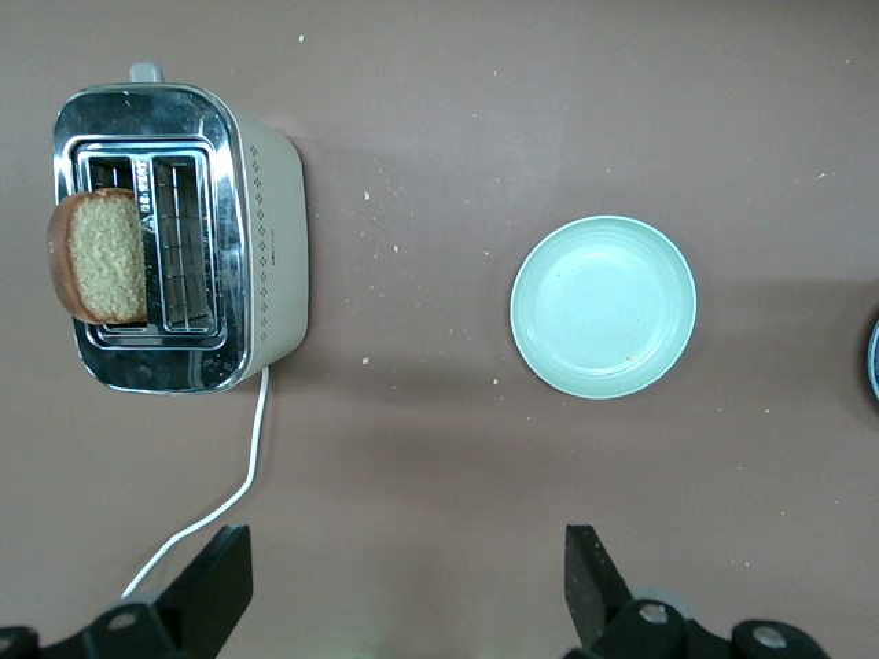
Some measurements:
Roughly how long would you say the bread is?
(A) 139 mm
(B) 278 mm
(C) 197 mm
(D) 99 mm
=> (D)
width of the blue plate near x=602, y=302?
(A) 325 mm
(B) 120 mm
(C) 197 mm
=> (C)
